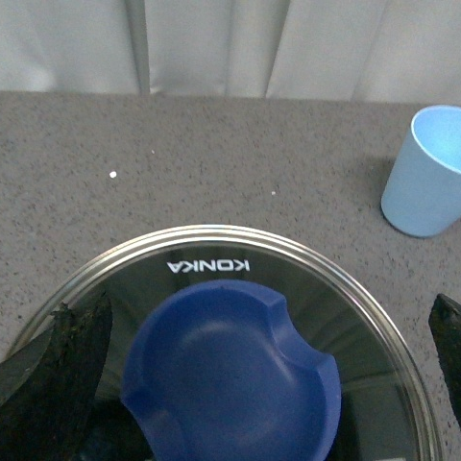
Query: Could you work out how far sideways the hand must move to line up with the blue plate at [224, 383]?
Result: 0.013 m to the left
